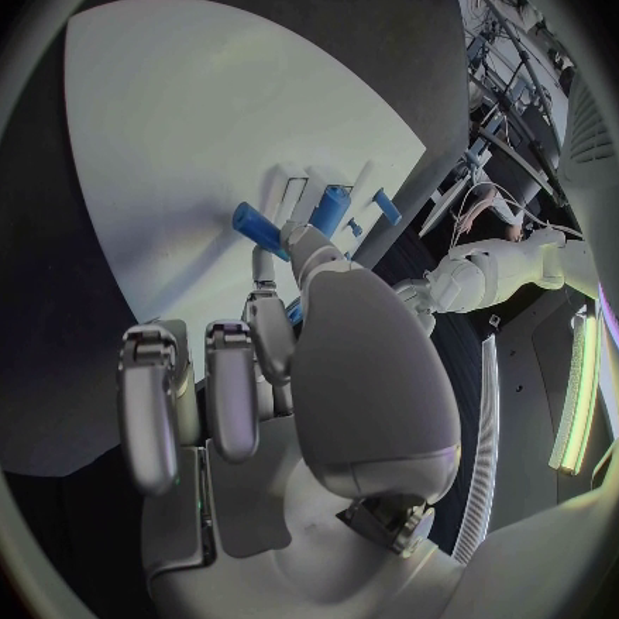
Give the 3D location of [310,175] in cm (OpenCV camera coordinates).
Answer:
(0.2, -8.0, 12.7)

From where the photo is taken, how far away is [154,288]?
10.6 cm

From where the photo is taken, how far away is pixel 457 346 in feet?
5.737

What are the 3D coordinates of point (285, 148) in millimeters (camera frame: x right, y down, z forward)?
(-15, -84, 105)

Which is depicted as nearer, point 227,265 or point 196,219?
point 196,219

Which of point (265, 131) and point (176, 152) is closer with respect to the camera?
point (176, 152)

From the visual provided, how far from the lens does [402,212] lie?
437 mm

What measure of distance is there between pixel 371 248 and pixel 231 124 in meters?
0.479

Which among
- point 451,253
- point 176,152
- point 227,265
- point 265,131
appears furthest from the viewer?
point 451,253

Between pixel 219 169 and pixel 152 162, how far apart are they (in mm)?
37

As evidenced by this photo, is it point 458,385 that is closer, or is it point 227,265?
point 227,265

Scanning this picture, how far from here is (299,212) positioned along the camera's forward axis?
0.145 m

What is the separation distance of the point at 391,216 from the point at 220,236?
0.205m

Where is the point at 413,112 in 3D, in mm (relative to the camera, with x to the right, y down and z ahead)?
(122, -180, 152)

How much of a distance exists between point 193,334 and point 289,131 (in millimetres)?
190

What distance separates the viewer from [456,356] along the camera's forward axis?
1.672 m

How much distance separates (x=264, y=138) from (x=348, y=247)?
0.259 metres

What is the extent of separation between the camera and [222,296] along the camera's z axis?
0.595 ft

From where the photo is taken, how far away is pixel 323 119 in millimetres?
103

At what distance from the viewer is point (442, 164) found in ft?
1.197

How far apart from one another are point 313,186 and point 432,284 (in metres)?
0.326

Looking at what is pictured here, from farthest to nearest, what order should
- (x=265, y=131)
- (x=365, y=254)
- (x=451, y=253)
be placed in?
(x=365, y=254)
(x=451, y=253)
(x=265, y=131)

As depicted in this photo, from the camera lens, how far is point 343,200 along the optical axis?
14.4 cm
